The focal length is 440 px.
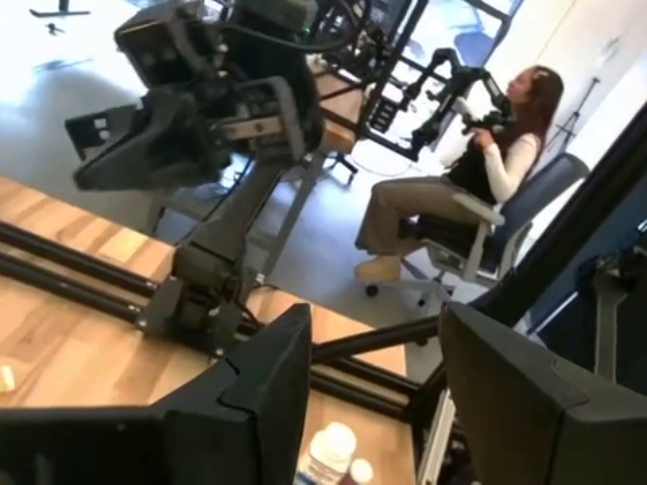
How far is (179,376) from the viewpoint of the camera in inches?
22.17

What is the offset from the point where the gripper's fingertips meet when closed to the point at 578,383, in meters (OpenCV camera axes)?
(0.025, 0.001, -0.045)

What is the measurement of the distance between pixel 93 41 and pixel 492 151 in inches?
136.87

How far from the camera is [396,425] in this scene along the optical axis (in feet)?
2.116

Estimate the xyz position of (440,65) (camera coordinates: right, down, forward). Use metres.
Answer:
(0.616, -0.935, 2.287)

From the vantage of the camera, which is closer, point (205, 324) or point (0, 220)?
point (205, 324)

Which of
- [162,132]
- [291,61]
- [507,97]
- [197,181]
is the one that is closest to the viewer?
[162,132]

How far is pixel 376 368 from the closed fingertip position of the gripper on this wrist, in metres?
0.621

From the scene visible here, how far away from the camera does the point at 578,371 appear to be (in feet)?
0.222

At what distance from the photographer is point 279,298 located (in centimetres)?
76.9

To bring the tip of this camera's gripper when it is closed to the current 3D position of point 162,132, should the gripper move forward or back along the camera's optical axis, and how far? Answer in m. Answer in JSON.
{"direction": "forward", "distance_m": 0.162}

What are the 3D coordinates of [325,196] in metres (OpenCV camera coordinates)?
(0.016, -0.343, 3.239)

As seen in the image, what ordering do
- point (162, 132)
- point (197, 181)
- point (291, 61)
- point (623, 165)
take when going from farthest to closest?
point (623, 165), point (291, 61), point (197, 181), point (162, 132)

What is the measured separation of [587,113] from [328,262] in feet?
10.872

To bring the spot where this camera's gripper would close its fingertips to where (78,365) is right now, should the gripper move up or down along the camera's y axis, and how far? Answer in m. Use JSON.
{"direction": "down", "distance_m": 0.126}

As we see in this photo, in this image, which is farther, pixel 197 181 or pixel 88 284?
pixel 88 284

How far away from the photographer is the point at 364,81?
1.970 metres

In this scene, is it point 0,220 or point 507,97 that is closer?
point 0,220

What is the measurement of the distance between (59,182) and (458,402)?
2.440m

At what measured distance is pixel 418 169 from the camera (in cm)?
216.8

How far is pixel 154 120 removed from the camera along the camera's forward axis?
0.914ft

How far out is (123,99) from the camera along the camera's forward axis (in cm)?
313.9

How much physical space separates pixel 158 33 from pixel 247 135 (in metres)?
0.088

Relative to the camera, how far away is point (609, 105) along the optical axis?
387.9 cm

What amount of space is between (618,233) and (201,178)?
2970 mm

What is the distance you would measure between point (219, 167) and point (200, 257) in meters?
0.272

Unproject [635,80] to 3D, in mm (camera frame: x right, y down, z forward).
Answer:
(2748, -1431, 3740)
